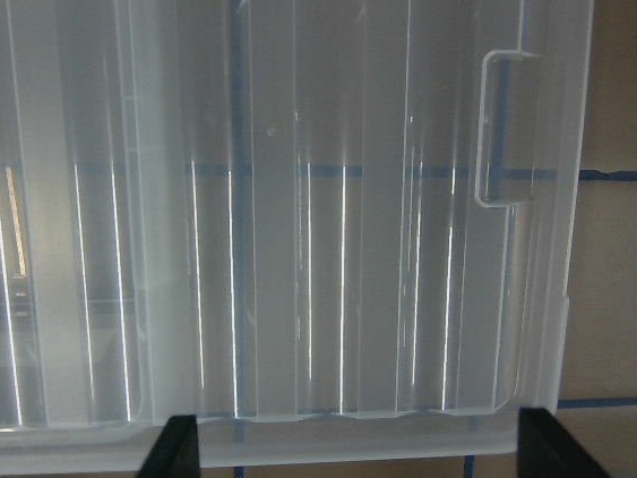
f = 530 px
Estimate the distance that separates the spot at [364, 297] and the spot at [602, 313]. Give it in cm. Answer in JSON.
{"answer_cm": 24.5}
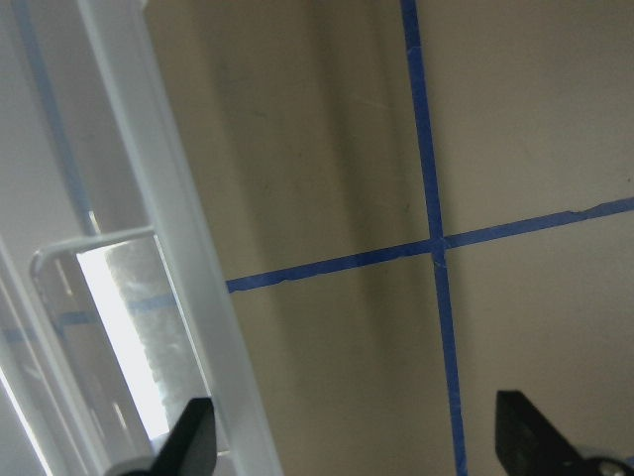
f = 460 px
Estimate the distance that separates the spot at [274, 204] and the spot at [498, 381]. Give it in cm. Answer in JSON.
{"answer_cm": 23.1}
